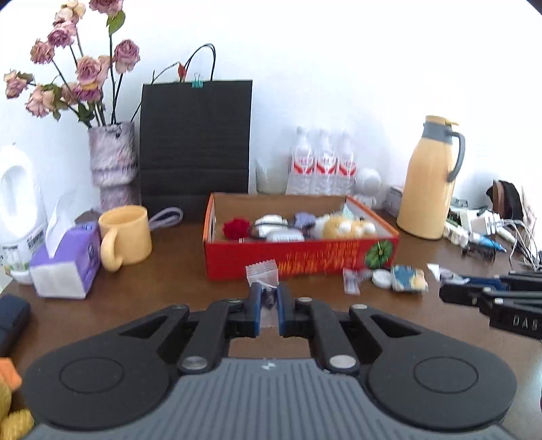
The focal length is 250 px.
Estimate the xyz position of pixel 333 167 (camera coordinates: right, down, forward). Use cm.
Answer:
(16.7, -15.4, 63.4)

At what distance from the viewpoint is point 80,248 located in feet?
0.976

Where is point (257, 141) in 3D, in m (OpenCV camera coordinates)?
(-0.032, -0.221, 0.635)

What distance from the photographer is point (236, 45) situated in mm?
520

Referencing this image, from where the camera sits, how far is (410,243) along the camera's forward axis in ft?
1.752

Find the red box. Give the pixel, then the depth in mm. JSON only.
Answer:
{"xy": [301, 260], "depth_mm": 380}

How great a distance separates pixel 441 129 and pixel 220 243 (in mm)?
564

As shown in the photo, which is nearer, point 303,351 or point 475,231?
point 303,351

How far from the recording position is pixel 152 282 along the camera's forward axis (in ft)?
1.172

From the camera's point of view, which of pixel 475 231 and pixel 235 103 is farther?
pixel 475 231

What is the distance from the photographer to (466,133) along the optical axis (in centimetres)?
69.3

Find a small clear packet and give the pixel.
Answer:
(262, 270)

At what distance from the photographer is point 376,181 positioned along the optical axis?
2.119 ft

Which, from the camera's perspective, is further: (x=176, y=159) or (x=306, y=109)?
(x=306, y=109)

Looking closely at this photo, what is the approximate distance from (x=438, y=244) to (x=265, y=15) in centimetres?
73.9

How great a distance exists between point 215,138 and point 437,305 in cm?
53.2

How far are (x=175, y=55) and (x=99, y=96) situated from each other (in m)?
0.235

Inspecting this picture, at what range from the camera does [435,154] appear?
49.7cm

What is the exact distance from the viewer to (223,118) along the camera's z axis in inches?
19.50
